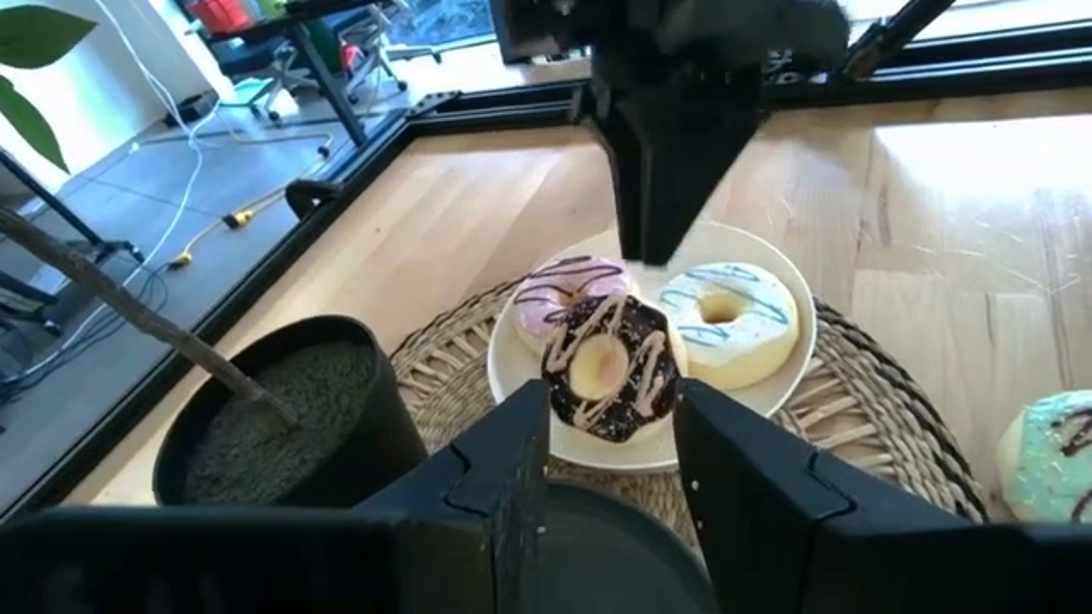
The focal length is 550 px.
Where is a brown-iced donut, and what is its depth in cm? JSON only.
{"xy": [611, 359], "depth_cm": 28.9}
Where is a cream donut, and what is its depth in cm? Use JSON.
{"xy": [729, 306], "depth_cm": 31.5}
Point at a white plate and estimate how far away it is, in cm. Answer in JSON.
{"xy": [719, 244], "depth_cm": 36.9}
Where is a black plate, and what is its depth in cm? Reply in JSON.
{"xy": [620, 568], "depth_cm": 24.9}
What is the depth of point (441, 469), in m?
0.069
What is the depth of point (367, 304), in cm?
49.2
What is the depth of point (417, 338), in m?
0.427
